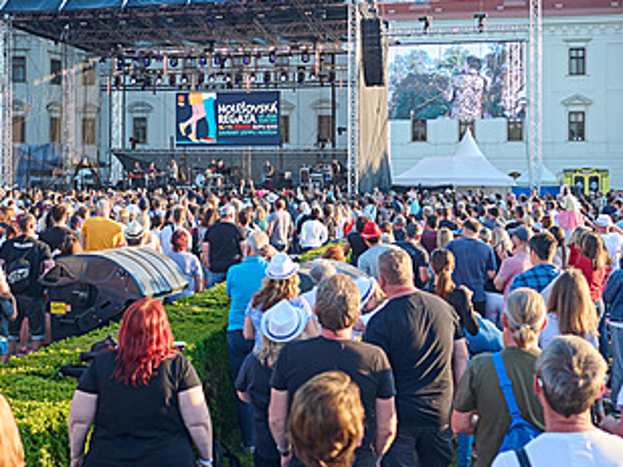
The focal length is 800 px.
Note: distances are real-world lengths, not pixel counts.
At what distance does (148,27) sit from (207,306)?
76.1 feet

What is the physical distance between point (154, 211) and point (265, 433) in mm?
9871

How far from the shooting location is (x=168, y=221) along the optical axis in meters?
12.5

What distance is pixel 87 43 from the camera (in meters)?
32.6

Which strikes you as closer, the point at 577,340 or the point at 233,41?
the point at 577,340

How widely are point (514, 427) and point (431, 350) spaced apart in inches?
31.9

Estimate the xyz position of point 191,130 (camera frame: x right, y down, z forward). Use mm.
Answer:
(-5084, -4346, 33352)

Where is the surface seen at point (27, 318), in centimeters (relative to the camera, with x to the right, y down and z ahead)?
(-328, 98, 905)

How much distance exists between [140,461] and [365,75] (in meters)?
23.3

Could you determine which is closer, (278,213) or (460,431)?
(460,431)

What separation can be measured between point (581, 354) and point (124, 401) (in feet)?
6.31

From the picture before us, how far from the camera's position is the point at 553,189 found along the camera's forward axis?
1438 inches

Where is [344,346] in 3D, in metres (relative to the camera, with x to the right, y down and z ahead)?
(0.16, 0.56, 4.07)

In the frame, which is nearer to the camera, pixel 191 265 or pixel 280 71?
pixel 191 265

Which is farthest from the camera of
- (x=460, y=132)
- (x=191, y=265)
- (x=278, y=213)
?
(x=460, y=132)

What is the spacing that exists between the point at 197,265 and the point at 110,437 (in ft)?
20.5

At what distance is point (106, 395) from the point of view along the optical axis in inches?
141

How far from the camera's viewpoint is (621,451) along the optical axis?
2.65m

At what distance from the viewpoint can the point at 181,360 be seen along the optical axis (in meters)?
3.73

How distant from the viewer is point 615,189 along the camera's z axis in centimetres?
4606

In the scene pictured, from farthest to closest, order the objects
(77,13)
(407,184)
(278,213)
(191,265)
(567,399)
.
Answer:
(407,184), (77,13), (278,213), (191,265), (567,399)

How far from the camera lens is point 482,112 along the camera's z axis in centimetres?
3321

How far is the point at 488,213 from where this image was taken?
14.6 metres
